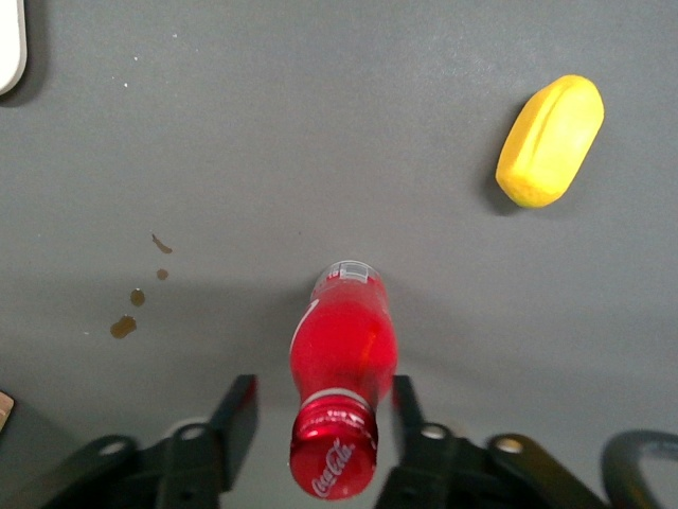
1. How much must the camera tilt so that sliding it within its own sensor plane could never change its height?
10 degrees
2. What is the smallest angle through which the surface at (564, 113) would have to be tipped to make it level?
17 degrees
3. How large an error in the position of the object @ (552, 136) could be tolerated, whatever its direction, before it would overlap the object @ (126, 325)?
28.3 cm
